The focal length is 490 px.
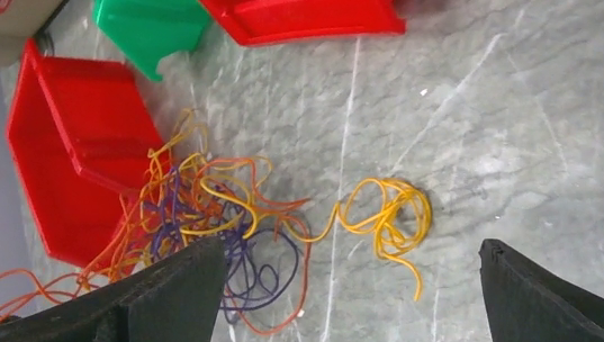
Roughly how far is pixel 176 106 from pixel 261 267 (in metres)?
0.16

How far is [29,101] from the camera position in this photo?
47.5 centimetres

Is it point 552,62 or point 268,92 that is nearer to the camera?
point 552,62

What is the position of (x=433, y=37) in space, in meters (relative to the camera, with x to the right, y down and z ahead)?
(0.066, -0.066, 0.238)

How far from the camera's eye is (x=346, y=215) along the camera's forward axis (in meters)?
0.29

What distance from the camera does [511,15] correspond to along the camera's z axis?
0.21 m

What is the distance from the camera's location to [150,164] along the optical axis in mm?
416

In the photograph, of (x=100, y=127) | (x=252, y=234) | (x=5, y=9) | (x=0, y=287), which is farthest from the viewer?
(x=0, y=287)

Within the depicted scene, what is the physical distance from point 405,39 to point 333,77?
0.05m

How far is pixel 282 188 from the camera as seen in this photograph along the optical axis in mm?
332

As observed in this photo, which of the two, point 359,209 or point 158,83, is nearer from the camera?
point 359,209

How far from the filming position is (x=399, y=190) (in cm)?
26.0

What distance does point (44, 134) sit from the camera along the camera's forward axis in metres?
0.51

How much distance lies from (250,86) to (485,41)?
17.8cm

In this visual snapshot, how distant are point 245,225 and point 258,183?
0.104 ft

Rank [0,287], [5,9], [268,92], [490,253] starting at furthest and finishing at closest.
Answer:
[0,287], [5,9], [268,92], [490,253]

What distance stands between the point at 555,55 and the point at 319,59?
0.463 feet

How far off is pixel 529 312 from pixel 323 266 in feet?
0.71

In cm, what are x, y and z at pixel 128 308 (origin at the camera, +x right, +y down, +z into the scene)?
(-3.2, 2.6, 9.4)

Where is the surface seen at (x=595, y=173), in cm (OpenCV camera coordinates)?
(12.0, 0.1, 18.6)

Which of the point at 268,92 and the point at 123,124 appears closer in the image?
the point at 268,92

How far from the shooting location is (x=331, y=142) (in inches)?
11.65

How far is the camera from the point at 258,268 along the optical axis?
1.181 ft
